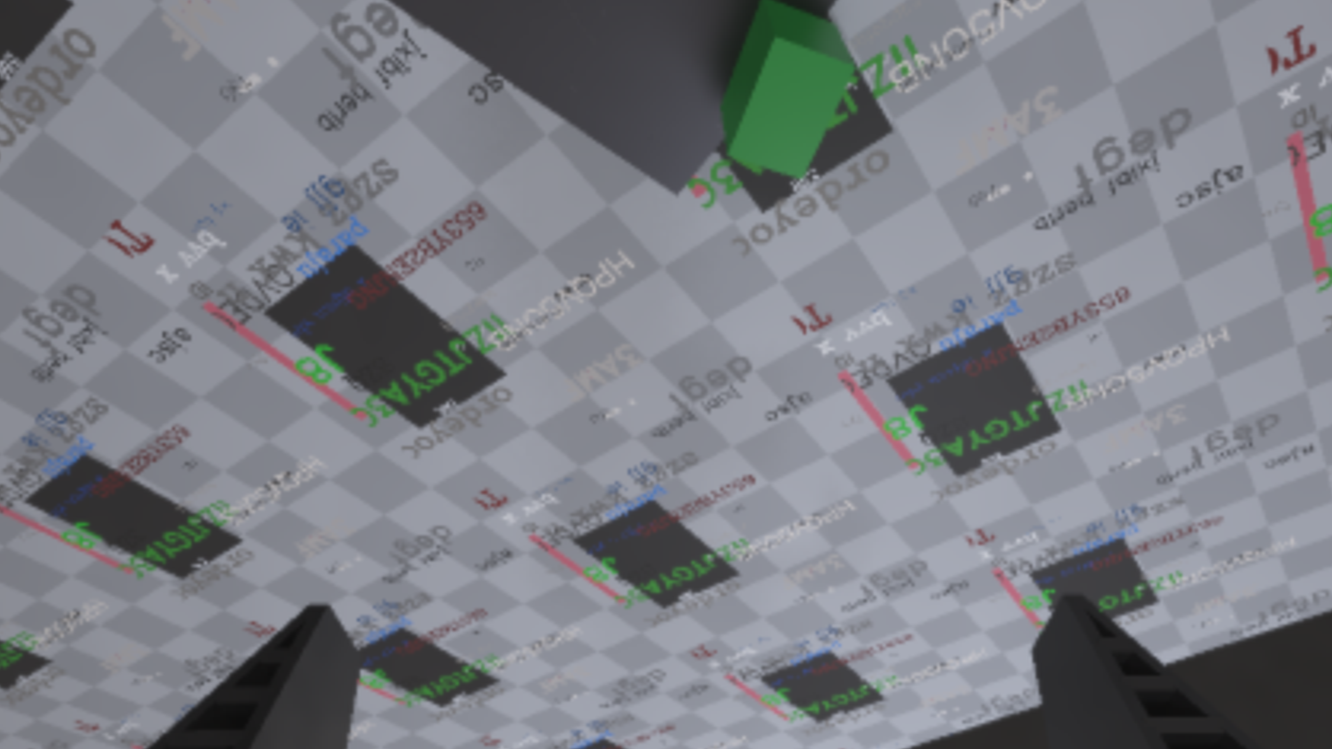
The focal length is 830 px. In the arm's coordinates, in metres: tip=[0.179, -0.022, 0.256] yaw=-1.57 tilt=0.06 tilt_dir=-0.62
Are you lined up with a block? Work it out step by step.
Block: pixel (785, 87)
Going straight down, the gripper lands at: (668, 33)
Offset right in the picture ~ 0.040 m
Offset up in the picture ~ -0.004 m
Picture right, in the arm's axes = (cos(yaw), sin(yaw)) = (cos(-1.57), sin(-1.57)) = (0.001, -1.000)
Picture up, in the arm's axes = (-sin(yaw), cos(yaw)) = (1.000, 0.001)
Move = offset right * picture right + offset up * picture up = 0.040 * (0.001, -1.000) + (-0.004) * (1.000, 0.001) = (-0.004, -0.040) m
New position = tip + move = (0.179, -0.022) + (-0.004, -0.040) = (0.175, -0.062) m
Length of the move = sqrt((-0.004)**2 + (-0.040)**2) = 0.040 m
Lined up (within 0.02 m)? 0.040 >= 0.02, so no
